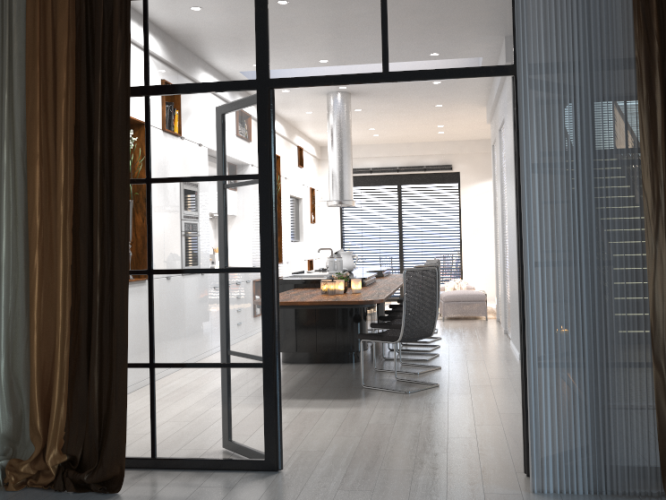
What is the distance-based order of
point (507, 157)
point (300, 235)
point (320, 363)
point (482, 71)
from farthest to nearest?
1. point (300, 235)
2. point (507, 157)
3. point (320, 363)
4. point (482, 71)

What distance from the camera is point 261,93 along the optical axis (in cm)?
435

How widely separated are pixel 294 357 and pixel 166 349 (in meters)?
3.95

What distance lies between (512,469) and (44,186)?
2937 millimetres

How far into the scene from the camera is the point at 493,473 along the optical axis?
4235 mm

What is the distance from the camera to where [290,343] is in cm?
818

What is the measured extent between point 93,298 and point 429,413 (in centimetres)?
269

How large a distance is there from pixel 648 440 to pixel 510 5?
90.1 inches

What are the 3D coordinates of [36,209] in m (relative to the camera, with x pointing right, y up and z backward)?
(-1.58, 0.22, -4.20)

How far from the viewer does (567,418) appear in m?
3.87

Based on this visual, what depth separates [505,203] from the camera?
33.2 feet

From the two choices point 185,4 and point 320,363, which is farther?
point 320,363

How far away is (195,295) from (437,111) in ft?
29.8

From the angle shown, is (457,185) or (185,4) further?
(457,185)

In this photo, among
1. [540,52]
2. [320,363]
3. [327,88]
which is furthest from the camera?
[327,88]

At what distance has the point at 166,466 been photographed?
4451 mm

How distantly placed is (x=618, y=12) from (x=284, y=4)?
1.74 meters

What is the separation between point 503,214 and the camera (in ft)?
34.3

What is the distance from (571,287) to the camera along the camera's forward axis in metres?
3.88

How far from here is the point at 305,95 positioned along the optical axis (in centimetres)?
1114

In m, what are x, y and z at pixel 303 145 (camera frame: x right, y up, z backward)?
(-0.57, 1.97, -14.91)

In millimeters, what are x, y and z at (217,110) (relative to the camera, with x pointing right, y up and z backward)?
(-642, 777, -4398)

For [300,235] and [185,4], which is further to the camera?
[300,235]
